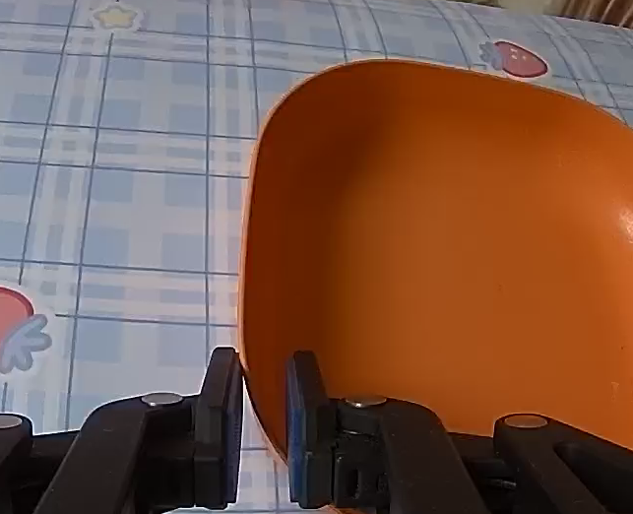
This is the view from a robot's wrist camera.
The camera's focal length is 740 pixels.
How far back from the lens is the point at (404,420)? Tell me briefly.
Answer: 4.0in, roughly.
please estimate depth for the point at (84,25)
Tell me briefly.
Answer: 9.5in or so.
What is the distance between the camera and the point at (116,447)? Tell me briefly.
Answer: Somewhere near 3.4in.
